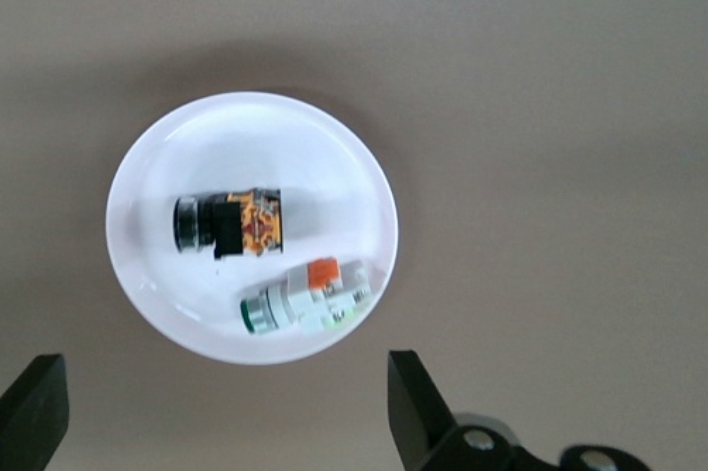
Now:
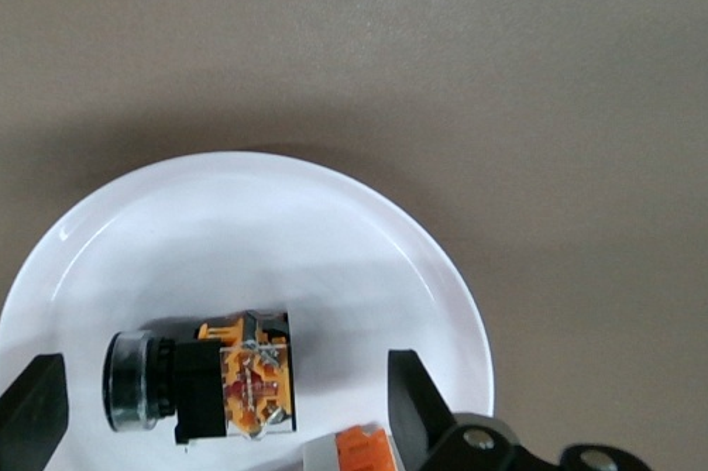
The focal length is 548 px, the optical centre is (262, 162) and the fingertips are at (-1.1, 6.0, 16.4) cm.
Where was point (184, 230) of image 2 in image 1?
[218, 138]
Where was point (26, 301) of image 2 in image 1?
[124, 179]
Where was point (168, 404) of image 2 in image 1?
[210, 236]
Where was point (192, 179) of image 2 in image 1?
[224, 107]
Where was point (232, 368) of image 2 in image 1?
[246, 216]
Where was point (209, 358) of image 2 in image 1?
[233, 210]
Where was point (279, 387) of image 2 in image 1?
[274, 228]
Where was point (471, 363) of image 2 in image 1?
[389, 223]
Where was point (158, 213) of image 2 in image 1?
[203, 128]
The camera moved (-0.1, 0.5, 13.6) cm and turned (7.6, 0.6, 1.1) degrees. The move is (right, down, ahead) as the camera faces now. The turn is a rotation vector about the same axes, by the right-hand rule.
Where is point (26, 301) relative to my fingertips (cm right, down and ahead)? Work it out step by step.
Match in image 1: (124, 179)
Lens distortion: small
With the camera's turn undone = (124, 179) rotated by (-7.6, -0.6, -1.1) degrees = (117, 255)
Shift in x = 117 - 26 = 91 px
Pixels from centre = 117 - 262 = -145 px
Depth = (focal length · move right - pixels from centre · move ahead) / shift = (548 · (-0.1) - (-145) · 13.6) / 91 = (-54.8 - (-1972)) / 91 = 1917.2 / 91 = 21.1 cm
Right of the camera = (x - centre x) · depth / focal length = (26 - 262) · 21.1 / 548 = -9.1 cm
Down from the camera = (y - centre y) · depth / focal length = (301 - 162) · 21.1 / 548 = 5.4 cm
Offset = (right, down, depth) - fingertips = (-9.1, 5.4, 21.1) - (-1.1, 6.0, 16.4) = (-8.0, -0.6, 4.7) cm
Between the fingers? no
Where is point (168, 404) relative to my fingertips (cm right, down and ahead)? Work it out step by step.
Match in image 1: (210, 236)
Lens distortion: small
With the camera's turn undone = (210, 236) rotated by (-7.6, -0.6, -1.1) degrees = (205, 313)
Shift in y = 313 - 404 = -91 px
Pixels from centre = 313 - 162 = 151 px
Depth = (focal length · move down - pixels from centre · move ahead) / shift = (548 · 0.5 - 151 · 13.6) / (-91) = (274 - 2053.6) / (-91) = -1779.6 / (-91) = 19.6 cm
Right of the camera = (x - centre x) · depth / focal length = (168 - 262) · 19.6 / 548 = -3.4 cm
Down from the camera = (y - centre y) · depth / focal length = (404 - 162) · 19.6 / 548 = 8.7 cm
Offset = (right, down, depth) - fingertips = (-3.4, 8.7, 19.6) - (-1.1, 6.0, 16.4) = (-2.3, 2.7, 3.2) cm
Between the fingers? no
